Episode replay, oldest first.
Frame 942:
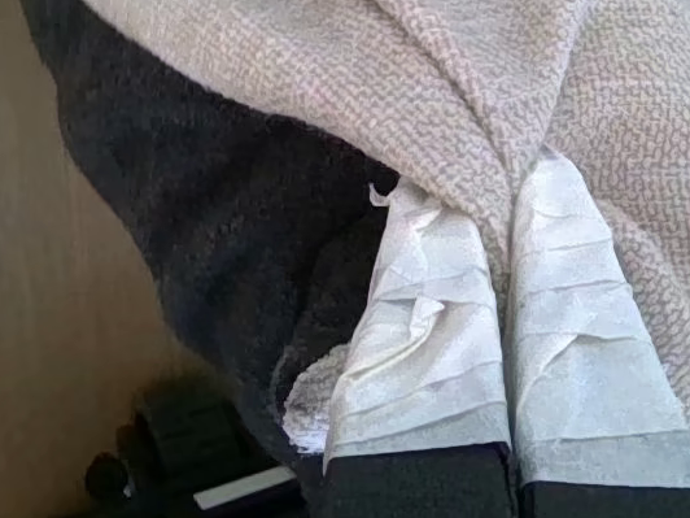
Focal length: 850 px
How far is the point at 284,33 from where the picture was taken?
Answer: Approximately 12.0 cm
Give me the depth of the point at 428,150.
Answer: Approximately 10.5 cm
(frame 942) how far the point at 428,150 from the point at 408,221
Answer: Approximately 0.9 cm
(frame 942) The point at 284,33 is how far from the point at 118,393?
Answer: Approximately 58.5 cm
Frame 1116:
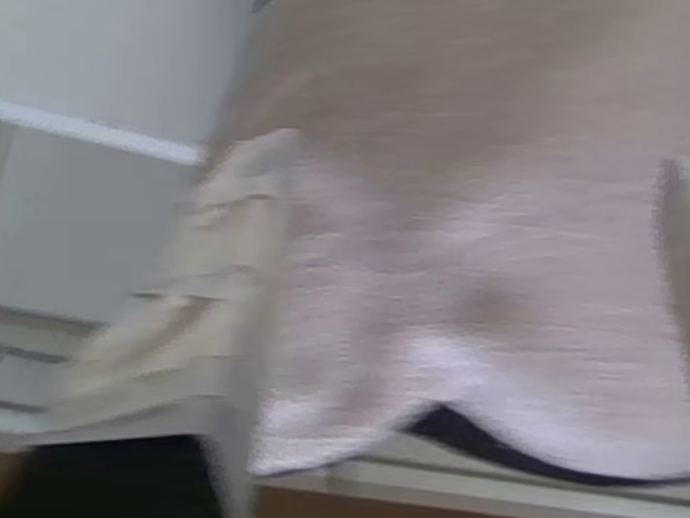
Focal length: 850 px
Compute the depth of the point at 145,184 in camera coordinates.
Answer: Approximately 73.2 cm
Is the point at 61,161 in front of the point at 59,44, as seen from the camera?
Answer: No
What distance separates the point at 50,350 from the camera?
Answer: Approximately 69.3 cm
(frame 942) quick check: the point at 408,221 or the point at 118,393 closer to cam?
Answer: The point at 408,221
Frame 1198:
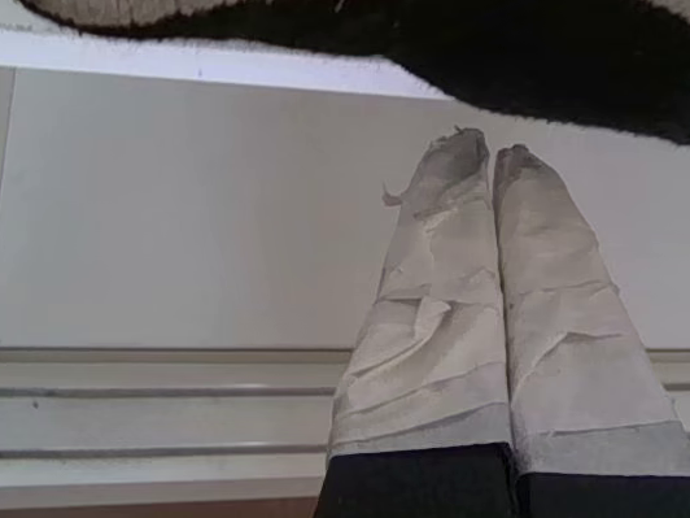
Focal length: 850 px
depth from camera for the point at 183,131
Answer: Approximately 65.5 cm
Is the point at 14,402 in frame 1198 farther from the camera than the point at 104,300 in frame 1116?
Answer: No
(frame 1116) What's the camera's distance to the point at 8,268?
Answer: Approximately 69.6 cm
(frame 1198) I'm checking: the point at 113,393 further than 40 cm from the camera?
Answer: Yes
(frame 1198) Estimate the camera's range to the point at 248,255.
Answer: Approximately 64.7 cm
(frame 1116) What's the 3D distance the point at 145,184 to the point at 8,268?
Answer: Approximately 12.6 cm
